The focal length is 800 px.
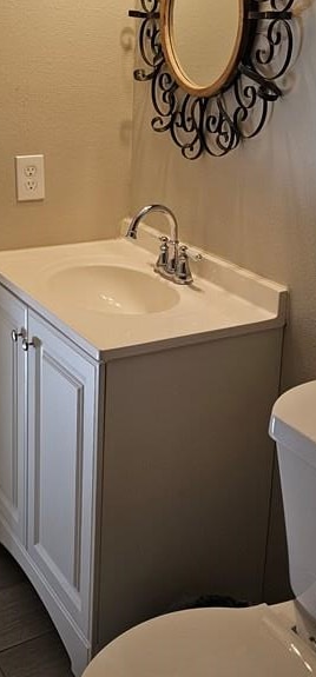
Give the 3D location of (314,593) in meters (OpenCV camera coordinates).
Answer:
(0.26, 0.43, 1.40)

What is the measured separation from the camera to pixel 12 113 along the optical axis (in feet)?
6.69

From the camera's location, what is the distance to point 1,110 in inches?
79.5

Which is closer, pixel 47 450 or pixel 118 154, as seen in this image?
pixel 47 450

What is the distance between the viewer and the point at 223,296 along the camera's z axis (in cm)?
187

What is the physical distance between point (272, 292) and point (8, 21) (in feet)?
3.14

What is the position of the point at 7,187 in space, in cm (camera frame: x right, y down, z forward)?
(-40, -40, 210)

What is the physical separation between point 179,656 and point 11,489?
2.86 feet

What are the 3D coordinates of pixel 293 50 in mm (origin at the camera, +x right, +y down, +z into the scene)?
(277, -593, 1589)

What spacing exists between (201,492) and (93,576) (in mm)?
278

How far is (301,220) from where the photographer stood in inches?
65.2

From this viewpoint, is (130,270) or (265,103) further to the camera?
(130,270)

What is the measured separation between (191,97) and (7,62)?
0.48 m

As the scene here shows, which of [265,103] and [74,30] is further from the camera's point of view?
[74,30]

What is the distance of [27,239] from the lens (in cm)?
218

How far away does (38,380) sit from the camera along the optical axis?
1844 millimetres

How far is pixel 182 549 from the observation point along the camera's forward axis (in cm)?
180

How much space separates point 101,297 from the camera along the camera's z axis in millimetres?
2062

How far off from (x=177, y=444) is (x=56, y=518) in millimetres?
350

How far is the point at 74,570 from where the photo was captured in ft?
5.86

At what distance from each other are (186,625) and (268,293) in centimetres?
70
